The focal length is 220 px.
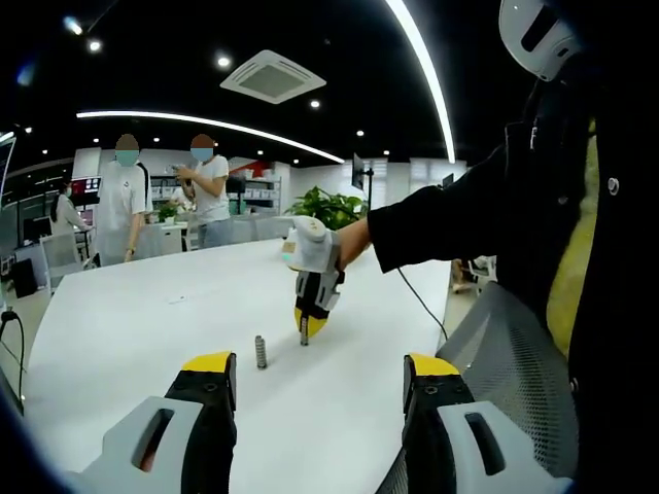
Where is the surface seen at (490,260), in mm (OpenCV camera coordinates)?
(2276, 70, 2330)

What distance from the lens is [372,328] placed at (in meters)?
0.444

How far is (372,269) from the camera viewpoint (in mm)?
927

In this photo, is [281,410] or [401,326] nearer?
[281,410]

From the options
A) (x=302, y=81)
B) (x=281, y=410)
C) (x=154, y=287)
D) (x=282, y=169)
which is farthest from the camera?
(x=282, y=169)

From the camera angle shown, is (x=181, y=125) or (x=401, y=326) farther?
(x=181, y=125)

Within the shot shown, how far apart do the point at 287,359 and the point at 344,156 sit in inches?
243.49

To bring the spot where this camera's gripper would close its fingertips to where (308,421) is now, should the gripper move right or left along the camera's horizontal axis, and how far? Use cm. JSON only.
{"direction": "left", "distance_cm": 2.3}

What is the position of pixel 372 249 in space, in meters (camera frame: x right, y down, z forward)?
(0.311, -0.040, 1.380)

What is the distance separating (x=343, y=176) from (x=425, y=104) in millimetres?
3339

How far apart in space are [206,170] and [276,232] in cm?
77.5

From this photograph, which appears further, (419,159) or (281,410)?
(419,159)

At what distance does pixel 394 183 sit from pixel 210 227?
17.349 feet

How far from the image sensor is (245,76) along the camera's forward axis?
1691 millimetres

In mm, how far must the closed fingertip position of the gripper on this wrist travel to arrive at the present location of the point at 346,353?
269

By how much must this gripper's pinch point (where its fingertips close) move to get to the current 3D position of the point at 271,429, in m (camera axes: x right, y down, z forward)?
(-0.065, 0.146, 0.074)

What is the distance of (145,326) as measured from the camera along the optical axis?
13.21 inches

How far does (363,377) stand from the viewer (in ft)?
0.968

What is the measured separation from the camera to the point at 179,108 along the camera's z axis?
8.044 feet

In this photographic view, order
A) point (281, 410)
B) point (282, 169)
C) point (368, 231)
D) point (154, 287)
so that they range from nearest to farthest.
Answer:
point (281, 410) < point (368, 231) < point (154, 287) < point (282, 169)

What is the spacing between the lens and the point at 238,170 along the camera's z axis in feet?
18.386

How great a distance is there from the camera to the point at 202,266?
0.822m

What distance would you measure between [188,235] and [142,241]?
1.827m

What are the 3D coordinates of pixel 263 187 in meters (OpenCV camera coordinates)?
(-1.771, -1.976, 5.936)

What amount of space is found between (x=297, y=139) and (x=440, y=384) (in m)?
5.741

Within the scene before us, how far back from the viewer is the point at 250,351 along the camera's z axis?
339 millimetres

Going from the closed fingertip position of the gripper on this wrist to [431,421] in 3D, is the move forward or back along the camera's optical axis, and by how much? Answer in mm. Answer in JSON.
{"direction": "back", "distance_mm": 64}
